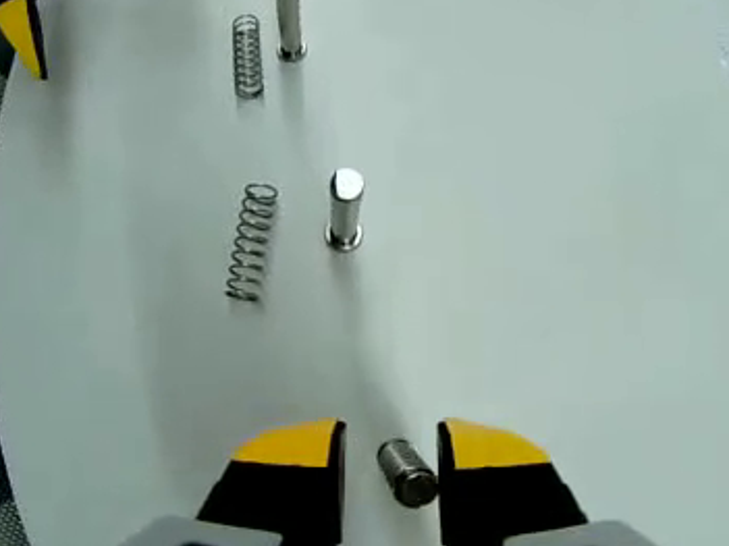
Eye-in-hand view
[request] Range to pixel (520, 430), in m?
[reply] Somewhere near 0.186 m.
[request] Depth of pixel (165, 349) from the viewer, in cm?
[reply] Pixel (165, 349) sits about 18.4 cm away.
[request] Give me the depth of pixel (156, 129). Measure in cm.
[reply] 20.6 cm.
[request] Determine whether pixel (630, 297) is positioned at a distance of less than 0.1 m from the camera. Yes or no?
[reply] No
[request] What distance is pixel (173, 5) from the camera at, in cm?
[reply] Roughly 22.5 cm.
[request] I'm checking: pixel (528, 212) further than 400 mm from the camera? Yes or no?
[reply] No
